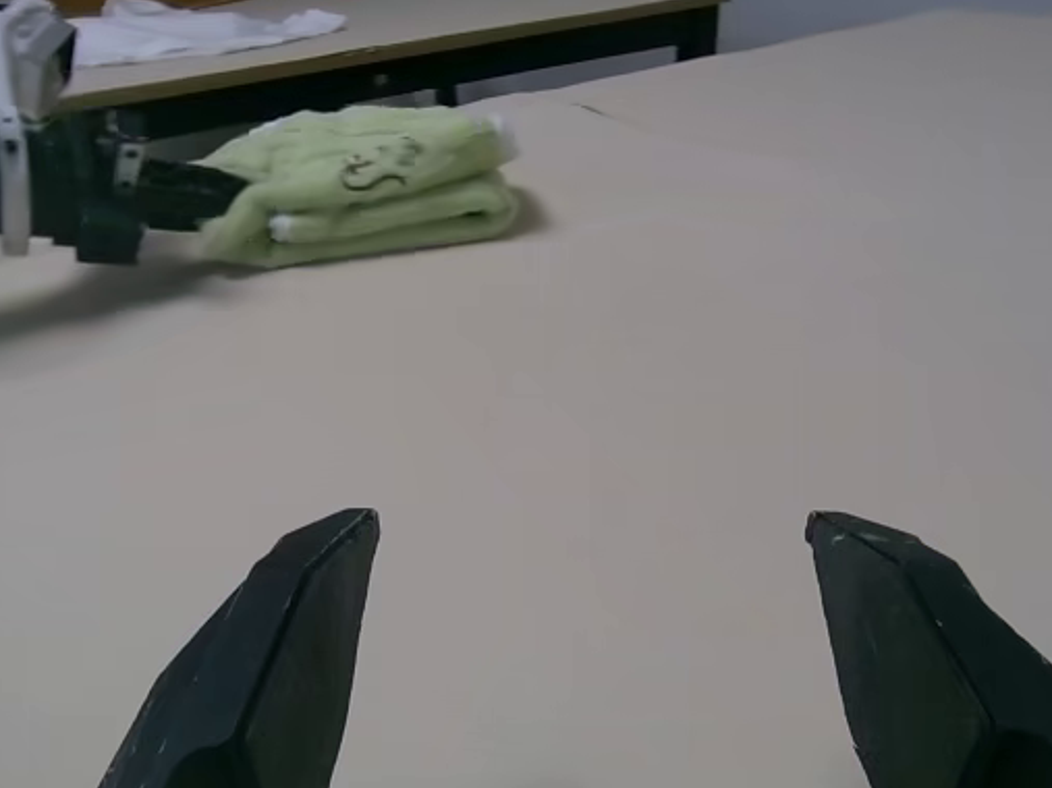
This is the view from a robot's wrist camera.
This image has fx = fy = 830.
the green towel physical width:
13.7 cm
